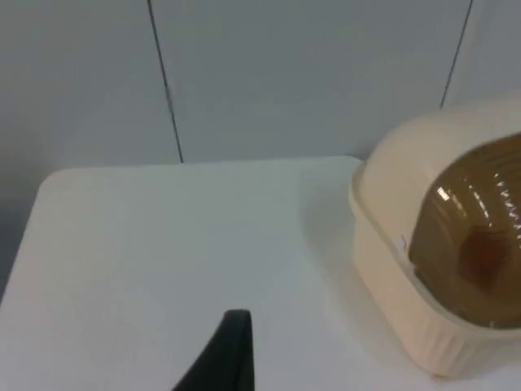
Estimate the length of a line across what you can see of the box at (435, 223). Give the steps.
True span ≈ 27.4 cm
Endpoints: (435, 113), (435, 375)
Span in pixels = 375 - 113 = 262 px
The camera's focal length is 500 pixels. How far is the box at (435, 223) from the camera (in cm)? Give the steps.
Distance = focal length × true span / span in pixels = 500 × 27.4 / 262 = 52.3 cm
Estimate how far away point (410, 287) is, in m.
0.480
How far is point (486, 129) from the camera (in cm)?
43.3
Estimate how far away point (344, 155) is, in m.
0.804
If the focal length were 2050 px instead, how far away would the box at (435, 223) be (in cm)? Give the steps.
Distance = focal length × true span / span in pixels = 2050 × 27.4 / 262 = 214.4 cm
